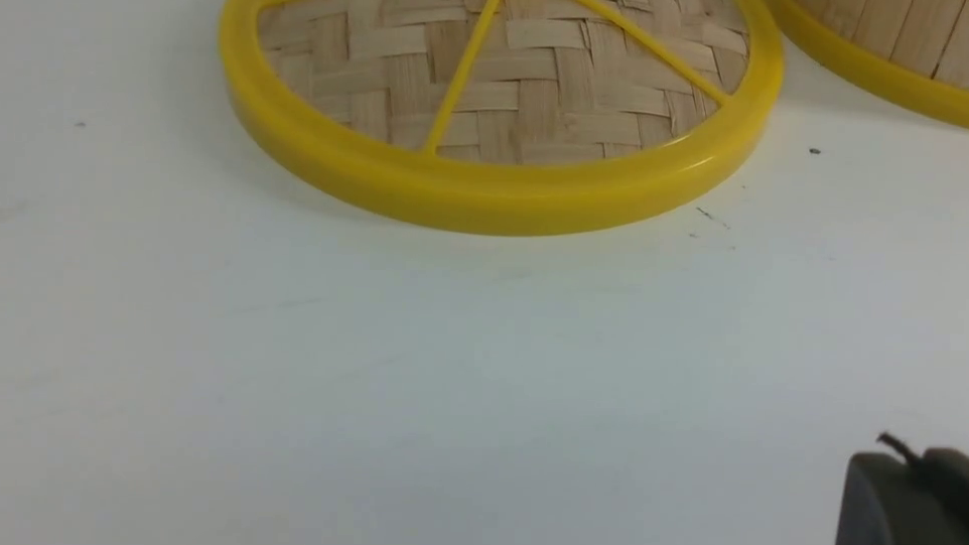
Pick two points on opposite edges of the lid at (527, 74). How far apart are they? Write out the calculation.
True span ≈ 20.7 cm
Edges: (229, 74), (779, 74)
Apparent span = 779 − 229 = 550 px
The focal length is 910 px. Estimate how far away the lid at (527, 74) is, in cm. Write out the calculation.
Depth = focal length × true span / apparent span = 910 × 20.7 / 550 = 34.2 cm
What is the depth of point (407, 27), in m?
0.333
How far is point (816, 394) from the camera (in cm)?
26.9
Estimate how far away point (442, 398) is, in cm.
25.5
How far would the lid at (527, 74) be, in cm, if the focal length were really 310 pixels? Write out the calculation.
Depth = focal length × true span / apparent span = 310 × 20.7 / 550 = 11.7 cm
